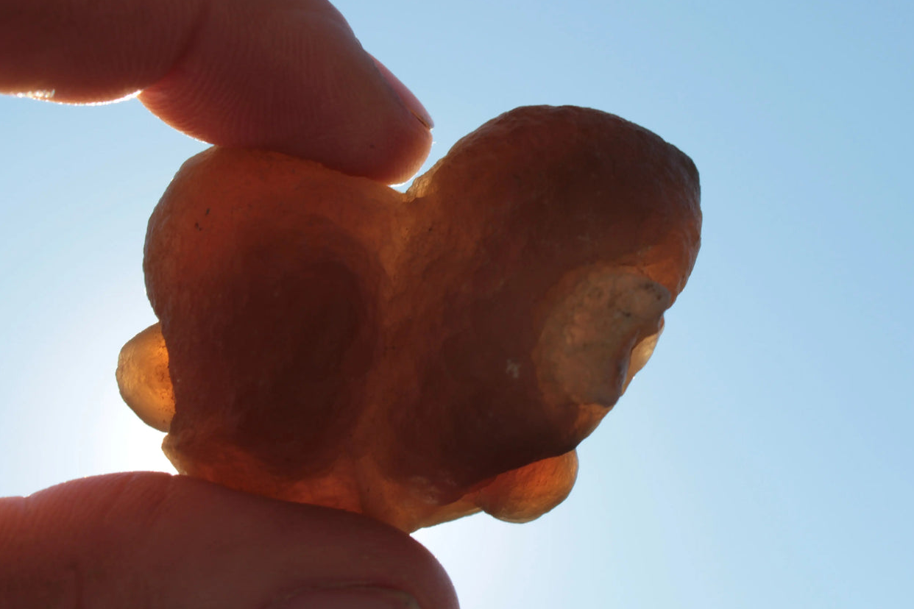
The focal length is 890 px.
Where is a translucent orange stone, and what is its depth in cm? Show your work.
Position in the image: (411, 315)
Opposite edges: (122, 387), (696, 243)
Size in pixels = sqrt((696 - 122)**2 + (387 - 243)**2) = 592 px
Actual size ~ 4.8 cm
Distance = focal length * actual size / size in pixels = 890 * 4.8 / 592 = 7.2 cm
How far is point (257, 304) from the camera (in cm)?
7.1
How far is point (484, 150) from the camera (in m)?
0.074
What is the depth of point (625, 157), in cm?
7.2
